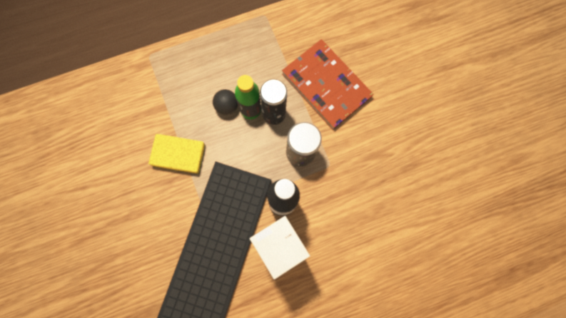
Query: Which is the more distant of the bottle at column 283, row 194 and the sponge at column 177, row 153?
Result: sponge
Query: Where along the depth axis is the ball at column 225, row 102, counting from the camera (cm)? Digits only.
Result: 76.2
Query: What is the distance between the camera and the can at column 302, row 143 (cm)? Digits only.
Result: 67.7
